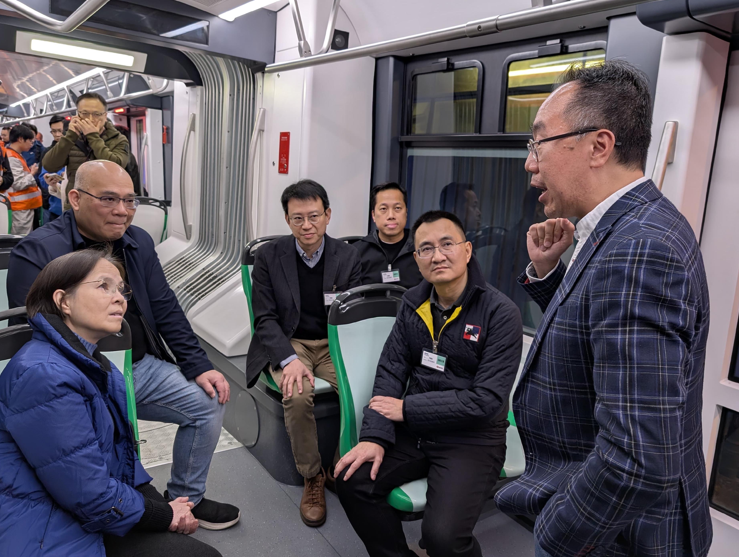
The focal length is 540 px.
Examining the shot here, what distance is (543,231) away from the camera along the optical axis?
1.44m

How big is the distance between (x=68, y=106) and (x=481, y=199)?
8.71 metres

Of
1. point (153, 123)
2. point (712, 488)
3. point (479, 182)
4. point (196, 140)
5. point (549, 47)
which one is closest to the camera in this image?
point (712, 488)

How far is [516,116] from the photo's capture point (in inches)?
132

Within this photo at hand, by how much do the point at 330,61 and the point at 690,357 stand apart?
8.72 feet

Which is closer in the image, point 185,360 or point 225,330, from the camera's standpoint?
point 185,360

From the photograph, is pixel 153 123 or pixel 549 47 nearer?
pixel 549 47

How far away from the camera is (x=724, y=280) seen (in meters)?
2.31

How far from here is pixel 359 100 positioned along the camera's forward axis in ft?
14.0

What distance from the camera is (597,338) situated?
3.33ft

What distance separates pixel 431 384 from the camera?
2394 mm

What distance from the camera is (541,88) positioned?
3234mm

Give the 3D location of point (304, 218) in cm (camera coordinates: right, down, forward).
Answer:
(-38, -35, 320)

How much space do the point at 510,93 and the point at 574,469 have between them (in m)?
2.78

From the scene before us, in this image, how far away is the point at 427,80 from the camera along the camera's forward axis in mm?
4012

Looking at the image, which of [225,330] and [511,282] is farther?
[225,330]

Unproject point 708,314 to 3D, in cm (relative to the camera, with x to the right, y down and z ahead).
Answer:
(71, 8, 112)

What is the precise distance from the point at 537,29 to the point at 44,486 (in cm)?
310

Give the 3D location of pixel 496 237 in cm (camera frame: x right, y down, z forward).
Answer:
(85, -27, 362)

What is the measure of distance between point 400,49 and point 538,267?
1.70 m

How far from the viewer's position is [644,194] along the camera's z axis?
1090 mm

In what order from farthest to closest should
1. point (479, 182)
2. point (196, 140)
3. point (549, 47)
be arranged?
1. point (196, 140)
2. point (479, 182)
3. point (549, 47)

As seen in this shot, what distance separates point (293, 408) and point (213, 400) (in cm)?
42
